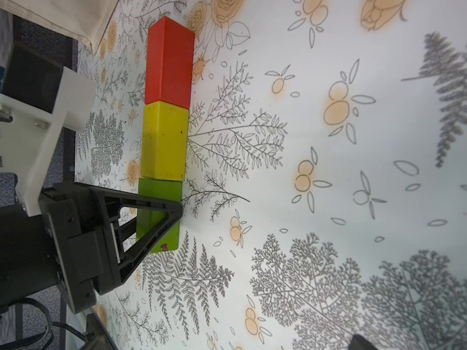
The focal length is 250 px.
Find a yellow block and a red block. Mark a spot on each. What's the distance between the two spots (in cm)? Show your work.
Yellow block: at (165, 126), depth ≈ 20.7 cm
Red block: at (170, 41), depth ≈ 19.9 cm
Difference in the image plane ≈ 6.2 cm
Depth difference = 20.7 - 19.9 = 0.8 cm
Straight-line distance = √(difference in the image plane² + depth difference²) = √(6.2² + 0.8²) = 6.3 cm
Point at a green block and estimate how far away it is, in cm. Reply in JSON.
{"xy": [152, 187], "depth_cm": 21.1}
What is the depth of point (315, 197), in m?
0.13
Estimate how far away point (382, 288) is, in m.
0.11
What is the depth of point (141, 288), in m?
0.30
